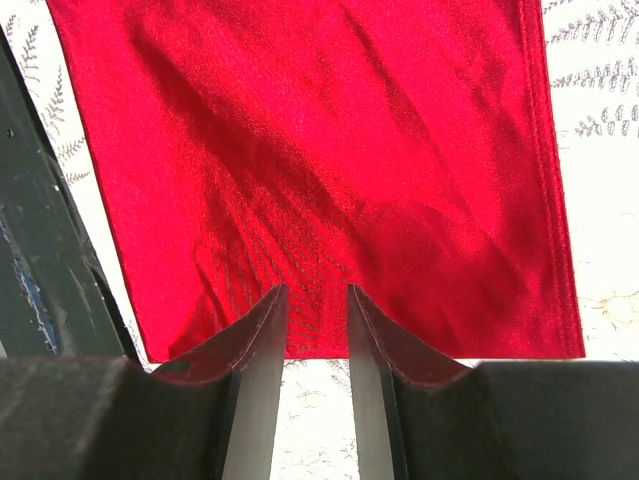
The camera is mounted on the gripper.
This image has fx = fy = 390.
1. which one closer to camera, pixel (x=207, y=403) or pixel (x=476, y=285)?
pixel (x=207, y=403)
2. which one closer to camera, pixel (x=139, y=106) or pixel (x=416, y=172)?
pixel (x=416, y=172)
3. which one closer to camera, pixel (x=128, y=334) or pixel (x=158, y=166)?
pixel (x=158, y=166)
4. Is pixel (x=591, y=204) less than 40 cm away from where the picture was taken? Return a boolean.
true
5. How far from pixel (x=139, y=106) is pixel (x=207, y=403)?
approx. 22.6 cm
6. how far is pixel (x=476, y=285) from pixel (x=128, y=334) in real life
approx. 22.7 cm
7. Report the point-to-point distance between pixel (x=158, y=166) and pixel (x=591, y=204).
approx. 22.4 cm
